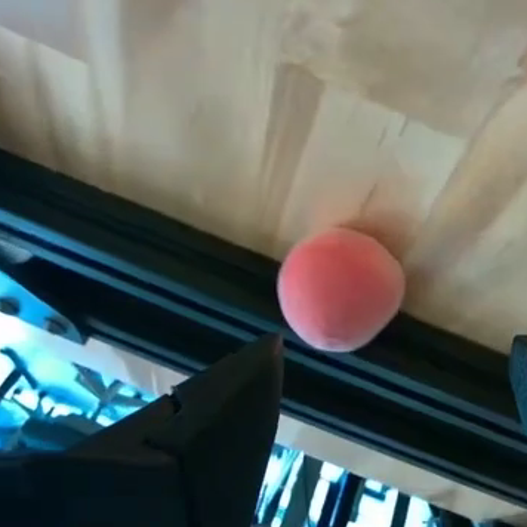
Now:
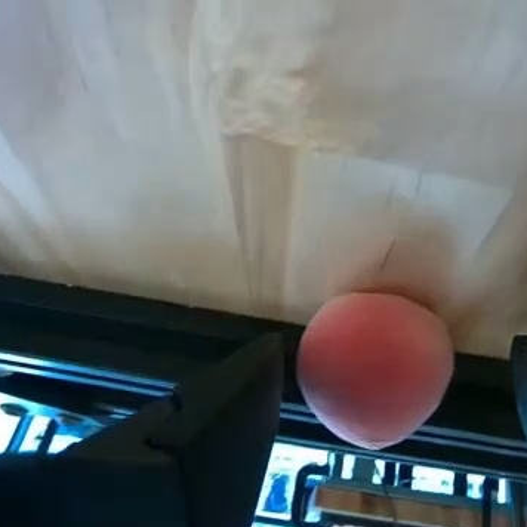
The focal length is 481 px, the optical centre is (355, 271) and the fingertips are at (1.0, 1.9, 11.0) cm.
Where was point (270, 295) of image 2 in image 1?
[267, 227]
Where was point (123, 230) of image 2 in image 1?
[173, 141]
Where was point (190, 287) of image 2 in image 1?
[205, 208]
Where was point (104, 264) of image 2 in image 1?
[142, 173]
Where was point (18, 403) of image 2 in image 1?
[17, 297]
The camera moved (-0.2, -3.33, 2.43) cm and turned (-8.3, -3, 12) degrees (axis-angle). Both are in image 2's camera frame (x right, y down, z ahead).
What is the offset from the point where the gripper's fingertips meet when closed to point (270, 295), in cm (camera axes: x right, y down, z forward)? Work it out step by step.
Match in image 1: (267, 227)
Lens distortion: small
Without the rotation = (267, 227) rotated by (8.3, 3, -12) degrees = (276, 174)
Shift in y = 174 - 295 = -121 px
Pixels from centre = 174 - 271 = -97 px
Depth = (focal length · move down - pixels from centre · move ahead) / shift = (481 · (-3.33) - (-97) · 2.43) / (-121) = (-1601.73 - (-235.71)) / (-121) = -1366.02 / (-121) = 11.3 cm
Right of the camera = (x - centre x) · depth / focal length = (270 - 355) · 11.3 / 481 = -2.0 cm
Down from the camera = (y - centre y) · depth / focal length = (295 - 271) · 11.3 / 481 = 0.6 cm
Offset = (right, down, depth) - fingertips = (-2.0, 0.6, 11.3) - (1.0, 1.9, 11.0) = (-3.0, -1.3, 0.3) cm
Between the fingers? maybe
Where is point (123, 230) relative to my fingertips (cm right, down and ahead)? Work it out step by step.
Match in image 1: (173, 141)
Lens distortion: small
Without the rotation = (173, 141) rotated by (8.3, 3, -12) degrees = (163, 107)
Shift in y = 107 - 230 = -123 px
Pixels from centre = 107 - 271 = -164 px
Depth = (focal length · move down - pixels from centre · move ahead) / shift = (481 · (-3.33) - (-164) · 2.43) / (-123) = (-1601.73 - (-398.52)) / (-123) = -1203.21 / (-123) = 9.8 cm
Right of the camera = (x - centre x) · depth / focal length = (123 - 355) · 9.8 / 481 = -4.7 cm
Down from the camera = (y - centre y) · depth / focal length = (230 - 271) · 9.8 / 481 = -0.8 cm
Offset = (right, down, depth) - fingertips = (-4.7, -0.8, 9.8) - (1.0, 1.9, 11.0) = (-5.7, -2.7, -1.2) cm
Between the fingers? no
